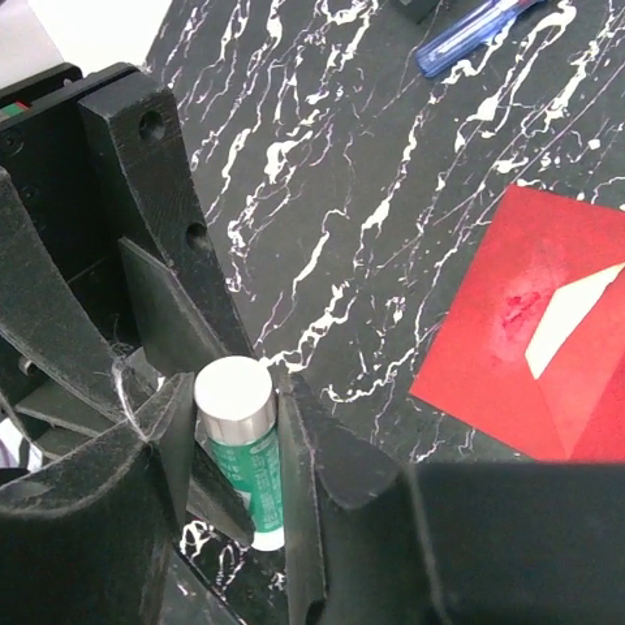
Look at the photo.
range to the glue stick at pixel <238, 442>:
0.138 metres.
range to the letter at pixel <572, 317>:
0.358 metres.
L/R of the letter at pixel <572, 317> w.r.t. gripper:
Right.
